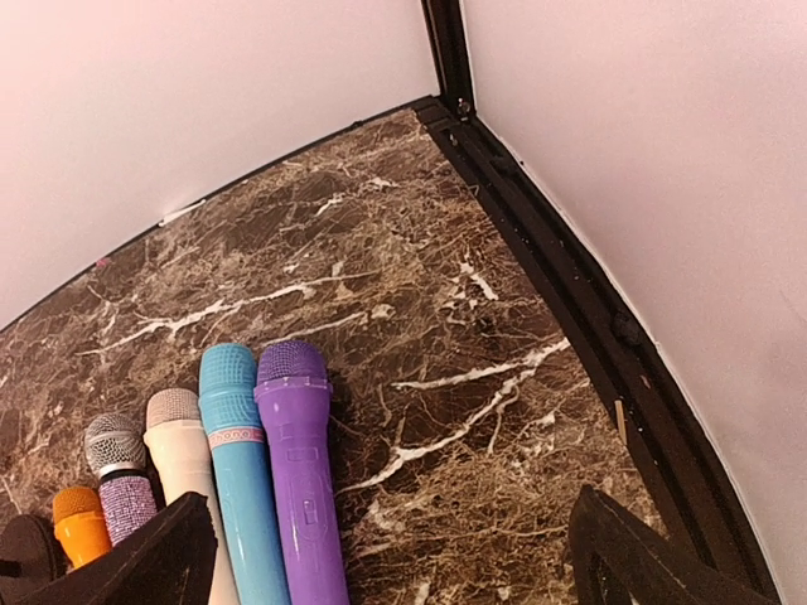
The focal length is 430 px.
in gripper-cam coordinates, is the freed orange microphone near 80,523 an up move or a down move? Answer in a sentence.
The gripper should go down.

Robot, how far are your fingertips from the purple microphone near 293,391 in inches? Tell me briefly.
Roughly 6.3 inches.

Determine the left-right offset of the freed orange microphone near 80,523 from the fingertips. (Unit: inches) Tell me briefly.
Estimate: 9.0 inches to the left.

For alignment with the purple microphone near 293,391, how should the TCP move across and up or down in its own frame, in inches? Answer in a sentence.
Move the gripper 2.3 inches to the left and 2.5 inches down.

